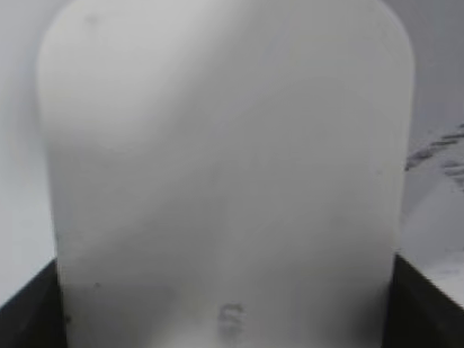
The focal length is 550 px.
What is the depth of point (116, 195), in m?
0.094
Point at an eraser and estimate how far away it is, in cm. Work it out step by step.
Location: (222, 180)
Edges: (53, 221), (398, 221)
Span in the image = 398 - 53 = 345 px
Physical span: about 6.0 cm
Depth = focal length * physical span / span in the image = 550 * 6.0 / 345 = 9.6 cm
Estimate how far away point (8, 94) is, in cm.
12.4
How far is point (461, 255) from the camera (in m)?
0.140
